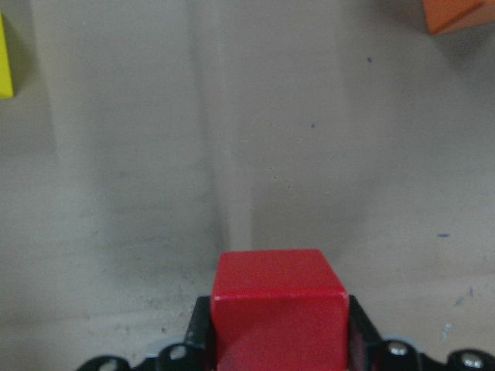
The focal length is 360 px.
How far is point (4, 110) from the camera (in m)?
0.208
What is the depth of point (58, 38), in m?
0.204
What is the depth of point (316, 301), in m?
0.128
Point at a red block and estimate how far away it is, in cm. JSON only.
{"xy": [281, 301], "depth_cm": 12.7}
